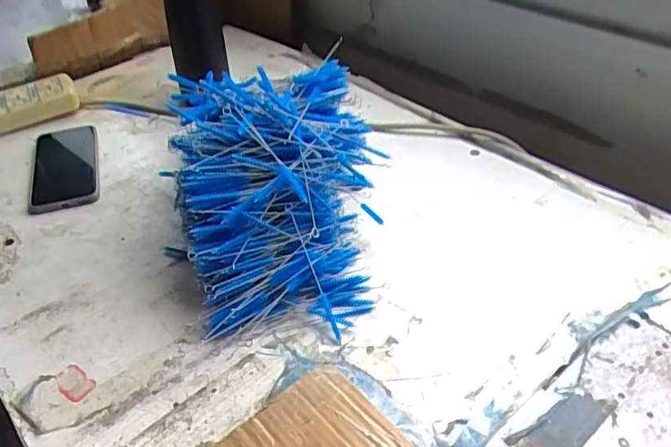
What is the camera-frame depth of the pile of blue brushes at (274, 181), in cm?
49.4
